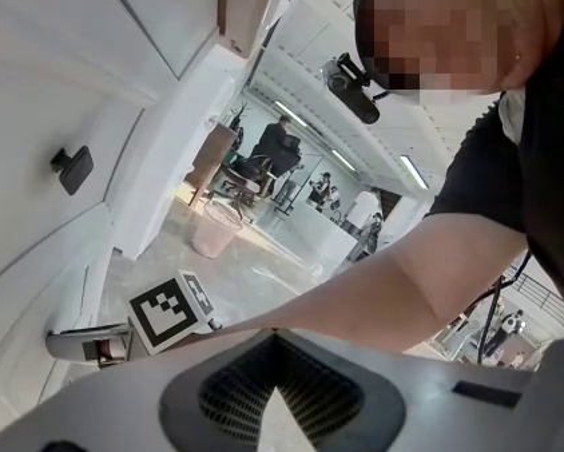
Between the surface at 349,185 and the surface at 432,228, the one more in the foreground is the surface at 432,228.
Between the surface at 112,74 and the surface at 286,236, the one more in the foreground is the surface at 112,74.
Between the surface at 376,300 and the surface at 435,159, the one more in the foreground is the surface at 376,300.
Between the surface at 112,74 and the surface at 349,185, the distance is 609 cm.
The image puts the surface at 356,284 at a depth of 19 cm.
